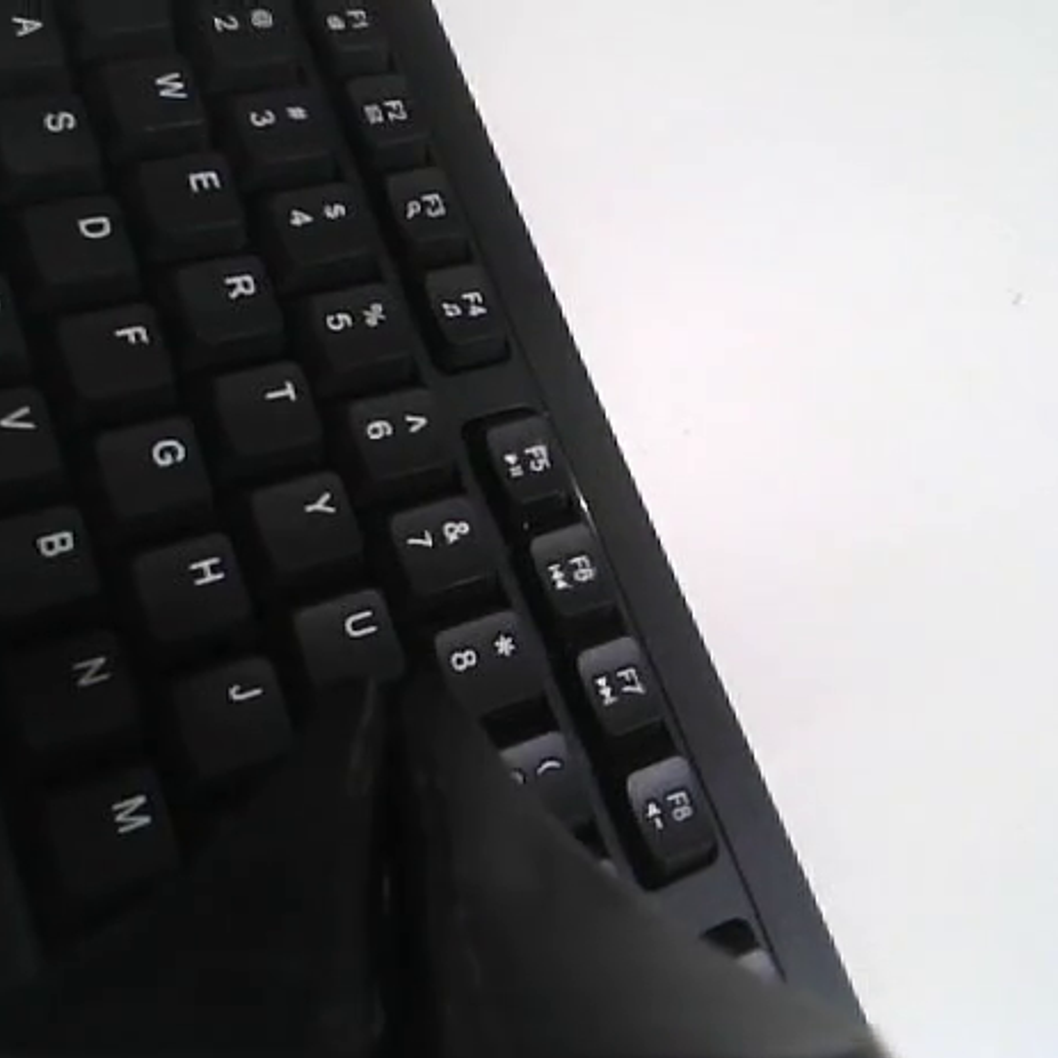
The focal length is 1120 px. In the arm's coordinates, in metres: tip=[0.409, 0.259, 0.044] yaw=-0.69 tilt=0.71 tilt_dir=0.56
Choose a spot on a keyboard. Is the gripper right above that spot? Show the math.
Keyboard: pixel (119, 394)
Where the gripper would land: (308, 825)
Gap right in the image ≈ -0.030 m
Gap up in the image ≈ 0.060 m
Image right, in the arm's axes = (cos(yaw), sin(yaw)) = (cos(-0.69), sin(-0.69)) = (0.771, -0.637)
Image up, in the arm's axes = (-sin(yaw), cos(yaw)) = (0.637, 0.771)
Move = gap right · image right + gap up · image up = -0.030 · (0.771, -0.637) + 0.060 · (0.637, 0.771) = (0.015, 0.065) m
New position = tip + move = (0.409, 0.259) + (0.015, 0.065) = (0.424, 0.324) m
Distance to move = √(0.015² + 0.065²) = 0.067 m
Lined up (within 0.02 m)? 0.067 ≥ 0.02, so no
